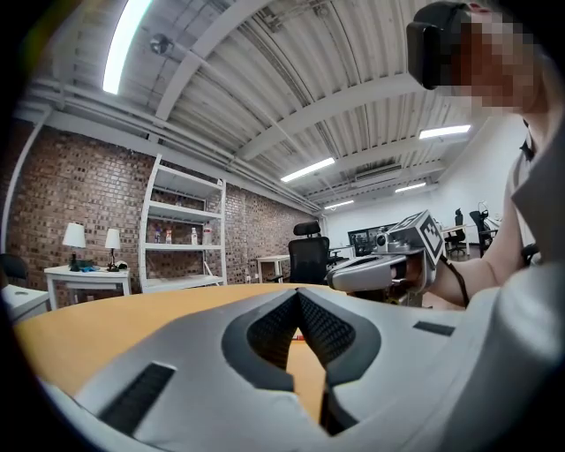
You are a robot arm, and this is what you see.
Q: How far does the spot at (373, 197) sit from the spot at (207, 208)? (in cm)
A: Looks like 537.8 centimeters.
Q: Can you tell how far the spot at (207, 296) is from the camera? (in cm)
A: The camera is 45.9 centimeters from the spot at (207, 296).
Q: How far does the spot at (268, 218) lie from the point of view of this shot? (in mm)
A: The camera is 3602 millimeters from the spot at (268, 218).
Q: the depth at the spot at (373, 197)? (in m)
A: Roughly 4.720 meters.
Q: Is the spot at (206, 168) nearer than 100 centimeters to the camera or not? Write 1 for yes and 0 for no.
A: 0
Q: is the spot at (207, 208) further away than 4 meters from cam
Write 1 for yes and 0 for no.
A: 0
